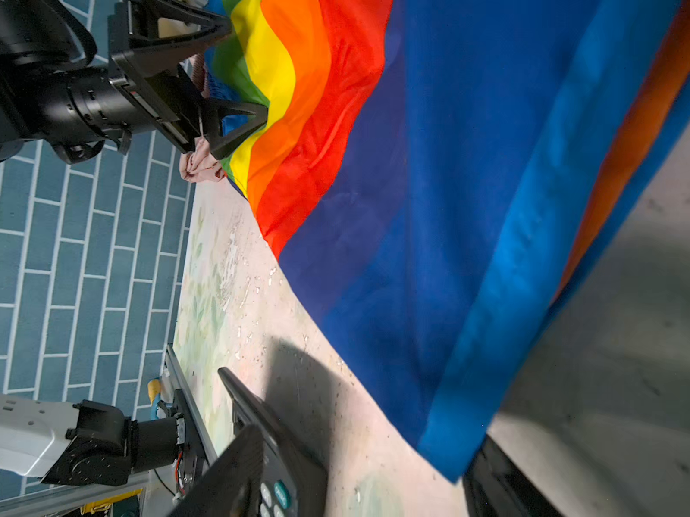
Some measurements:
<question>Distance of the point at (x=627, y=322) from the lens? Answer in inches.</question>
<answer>3.3 in.</answer>
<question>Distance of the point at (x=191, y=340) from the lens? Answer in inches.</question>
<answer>20.8 in.</answer>
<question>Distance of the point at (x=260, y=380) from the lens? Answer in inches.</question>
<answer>11.2 in.</answer>
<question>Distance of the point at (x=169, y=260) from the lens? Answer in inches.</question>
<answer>27.8 in.</answer>
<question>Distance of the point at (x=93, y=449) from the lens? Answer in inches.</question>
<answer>14.7 in.</answer>
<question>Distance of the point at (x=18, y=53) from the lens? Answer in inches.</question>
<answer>10.1 in.</answer>
